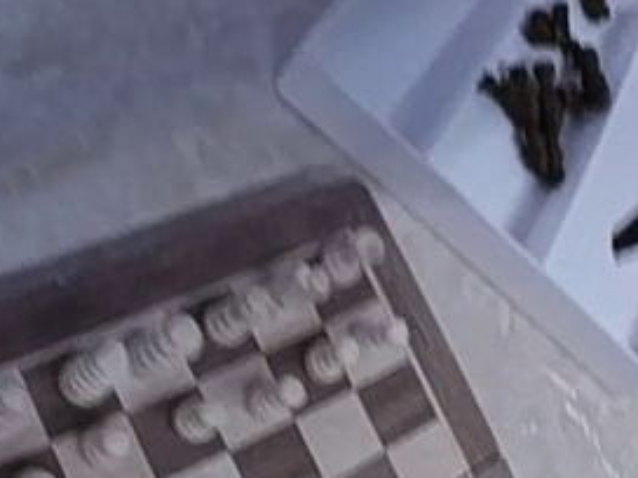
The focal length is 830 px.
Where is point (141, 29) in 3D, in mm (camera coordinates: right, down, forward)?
(-86, -102, 387)

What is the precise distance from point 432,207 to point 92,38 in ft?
0.601

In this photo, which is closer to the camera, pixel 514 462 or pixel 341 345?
pixel 341 345

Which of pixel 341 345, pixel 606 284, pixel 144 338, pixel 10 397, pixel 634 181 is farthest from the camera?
pixel 634 181

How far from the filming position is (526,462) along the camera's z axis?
399 mm

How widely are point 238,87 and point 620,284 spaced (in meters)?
0.248

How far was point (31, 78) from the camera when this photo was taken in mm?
354

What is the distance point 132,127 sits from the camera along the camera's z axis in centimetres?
36.8

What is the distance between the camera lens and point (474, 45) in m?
0.478

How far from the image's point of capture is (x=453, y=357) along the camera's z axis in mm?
370

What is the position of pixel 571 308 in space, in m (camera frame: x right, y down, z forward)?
(0.126, 0.036, 0.402)

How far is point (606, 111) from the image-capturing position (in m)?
0.475

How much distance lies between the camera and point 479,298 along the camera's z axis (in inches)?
16.49

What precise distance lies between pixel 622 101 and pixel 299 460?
338mm

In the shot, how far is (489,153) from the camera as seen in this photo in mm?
452

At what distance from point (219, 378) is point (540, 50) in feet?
1.005

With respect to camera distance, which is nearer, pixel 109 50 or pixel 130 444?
pixel 130 444

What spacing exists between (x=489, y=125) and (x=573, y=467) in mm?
193

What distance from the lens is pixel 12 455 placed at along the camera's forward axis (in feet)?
0.908

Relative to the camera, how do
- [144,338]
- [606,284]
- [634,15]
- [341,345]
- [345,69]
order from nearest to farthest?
[144,338], [341,345], [345,69], [606,284], [634,15]

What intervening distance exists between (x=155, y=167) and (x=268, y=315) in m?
0.087

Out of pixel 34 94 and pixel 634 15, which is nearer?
pixel 34 94

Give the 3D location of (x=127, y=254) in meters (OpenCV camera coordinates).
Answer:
(-0.081, 0.007, 0.347)
